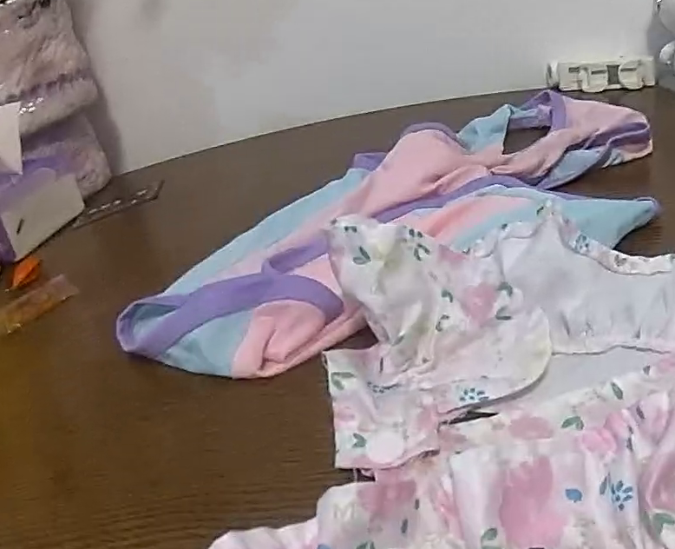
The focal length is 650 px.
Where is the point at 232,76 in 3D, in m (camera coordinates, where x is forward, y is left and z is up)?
(0.684, 0.121, 0.219)

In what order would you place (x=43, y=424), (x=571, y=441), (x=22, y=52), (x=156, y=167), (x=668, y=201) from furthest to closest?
(x=156, y=167), (x=22, y=52), (x=668, y=201), (x=43, y=424), (x=571, y=441)

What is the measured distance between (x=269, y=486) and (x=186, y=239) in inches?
10.77

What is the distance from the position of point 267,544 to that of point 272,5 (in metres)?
0.601

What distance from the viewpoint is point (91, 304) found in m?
0.401

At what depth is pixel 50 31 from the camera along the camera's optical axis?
23.14 inches

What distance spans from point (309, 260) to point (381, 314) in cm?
11.0

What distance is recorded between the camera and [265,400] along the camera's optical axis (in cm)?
25.8

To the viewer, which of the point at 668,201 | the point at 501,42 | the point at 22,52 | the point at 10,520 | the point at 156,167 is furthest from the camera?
the point at 156,167

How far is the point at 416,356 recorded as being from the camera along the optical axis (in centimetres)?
23.4

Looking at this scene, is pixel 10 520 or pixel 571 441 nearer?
pixel 571 441

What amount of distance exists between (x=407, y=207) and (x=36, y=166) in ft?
1.275

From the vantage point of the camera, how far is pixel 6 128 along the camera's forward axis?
1.744 ft

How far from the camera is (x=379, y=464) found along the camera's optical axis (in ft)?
0.659

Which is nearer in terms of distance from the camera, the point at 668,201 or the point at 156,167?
the point at 668,201

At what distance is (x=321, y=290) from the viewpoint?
28.7cm

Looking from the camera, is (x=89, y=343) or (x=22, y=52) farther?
(x=22, y=52)

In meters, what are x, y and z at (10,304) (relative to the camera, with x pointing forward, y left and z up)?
(0.446, 0.249, -0.010)

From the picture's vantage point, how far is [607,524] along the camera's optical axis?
0.504 feet

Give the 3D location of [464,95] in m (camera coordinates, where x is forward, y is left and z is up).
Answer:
(0.662, -0.126, 0.193)

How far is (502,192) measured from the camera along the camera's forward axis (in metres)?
0.333

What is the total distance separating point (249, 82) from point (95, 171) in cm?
18.8

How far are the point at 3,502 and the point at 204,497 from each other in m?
0.107
